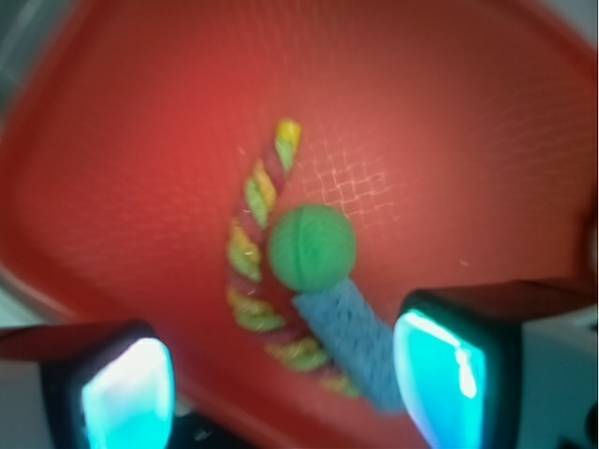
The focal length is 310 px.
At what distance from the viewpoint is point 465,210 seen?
0.551ft

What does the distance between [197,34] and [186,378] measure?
0.643ft

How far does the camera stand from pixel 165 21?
17.6 centimetres

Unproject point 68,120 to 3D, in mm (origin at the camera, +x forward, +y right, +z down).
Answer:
(177, -130, -66)

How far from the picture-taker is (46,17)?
0.588 feet

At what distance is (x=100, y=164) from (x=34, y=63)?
8.6 cm

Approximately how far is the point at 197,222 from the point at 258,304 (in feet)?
0.189

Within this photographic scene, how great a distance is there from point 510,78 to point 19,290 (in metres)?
0.319

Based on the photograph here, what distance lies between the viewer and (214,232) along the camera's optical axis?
173 mm

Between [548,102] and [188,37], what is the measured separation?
0.710 feet

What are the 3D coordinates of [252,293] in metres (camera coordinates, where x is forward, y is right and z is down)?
(0.163, -0.017, 0.034)

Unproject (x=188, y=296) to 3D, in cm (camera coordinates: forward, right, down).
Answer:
(17.3, -5.4, 3.8)

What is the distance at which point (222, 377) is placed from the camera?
0.548ft

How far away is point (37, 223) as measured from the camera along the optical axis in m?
0.177

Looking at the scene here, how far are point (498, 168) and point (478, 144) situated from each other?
0.018m

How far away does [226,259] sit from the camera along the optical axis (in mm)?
172

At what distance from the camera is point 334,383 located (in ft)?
0.512

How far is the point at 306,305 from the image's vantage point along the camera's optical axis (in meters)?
0.150
